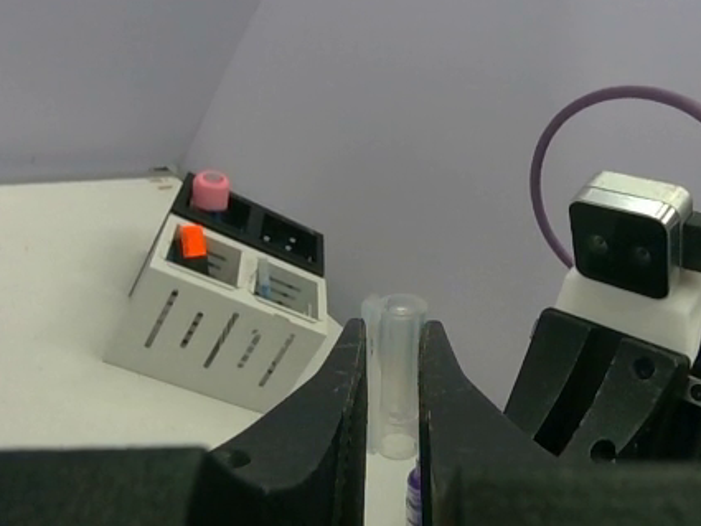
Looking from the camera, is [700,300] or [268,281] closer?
[700,300]

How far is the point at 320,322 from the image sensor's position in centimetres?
69.0

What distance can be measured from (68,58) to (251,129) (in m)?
0.296

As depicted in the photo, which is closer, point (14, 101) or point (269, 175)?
point (14, 101)

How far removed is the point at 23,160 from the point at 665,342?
87.4 cm

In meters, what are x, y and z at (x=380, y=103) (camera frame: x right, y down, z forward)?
(0.044, -0.233, 0.936)

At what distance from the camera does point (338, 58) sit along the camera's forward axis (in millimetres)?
961

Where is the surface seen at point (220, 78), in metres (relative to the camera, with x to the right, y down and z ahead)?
(-0.209, -0.301, 1.073)

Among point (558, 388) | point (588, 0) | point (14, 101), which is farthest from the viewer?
point (14, 101)

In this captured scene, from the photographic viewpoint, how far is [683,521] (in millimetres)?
30

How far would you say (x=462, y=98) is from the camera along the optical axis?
0.870m

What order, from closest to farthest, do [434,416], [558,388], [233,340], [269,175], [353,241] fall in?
1. [434,416]
2. [558,388]
3. [233,340]
4. [353,241]
5. [269,175]

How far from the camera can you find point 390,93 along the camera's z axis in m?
0.926

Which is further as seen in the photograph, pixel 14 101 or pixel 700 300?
pixel 14 101

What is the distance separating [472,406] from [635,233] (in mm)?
161

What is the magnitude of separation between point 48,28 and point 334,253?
0.471 metres

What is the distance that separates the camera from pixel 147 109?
1.000 m

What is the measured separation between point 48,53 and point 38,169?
0.176m

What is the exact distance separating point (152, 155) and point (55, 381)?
1.735 feet

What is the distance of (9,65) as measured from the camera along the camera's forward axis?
0.784 meters

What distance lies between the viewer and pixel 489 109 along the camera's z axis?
85.4 centimetres

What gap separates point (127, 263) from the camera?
83.5 cm

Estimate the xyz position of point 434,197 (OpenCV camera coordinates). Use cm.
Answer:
(12.1, -9.4, 91.2)
